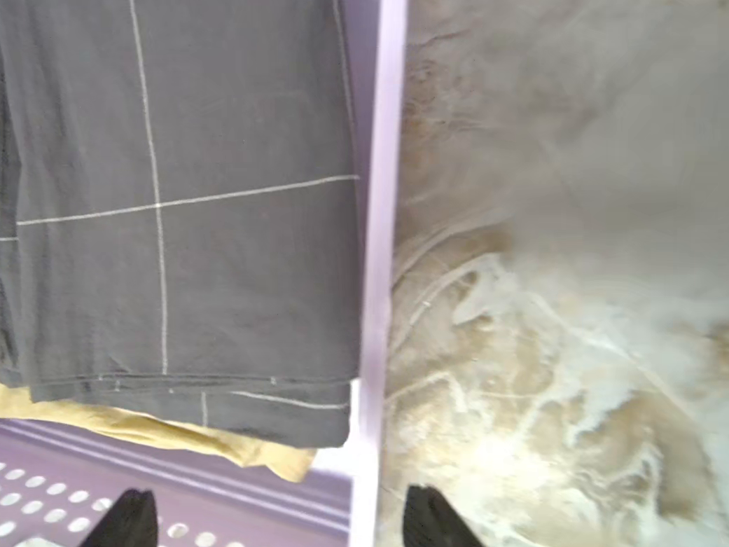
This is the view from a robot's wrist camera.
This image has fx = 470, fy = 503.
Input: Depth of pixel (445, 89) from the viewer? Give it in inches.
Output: Around 7.6 in.
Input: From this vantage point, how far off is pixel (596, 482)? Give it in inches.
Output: Around 7.9 in.
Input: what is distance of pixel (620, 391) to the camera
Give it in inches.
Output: Around 7.7 in.
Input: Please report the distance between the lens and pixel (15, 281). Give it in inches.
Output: Around 7.6 in.
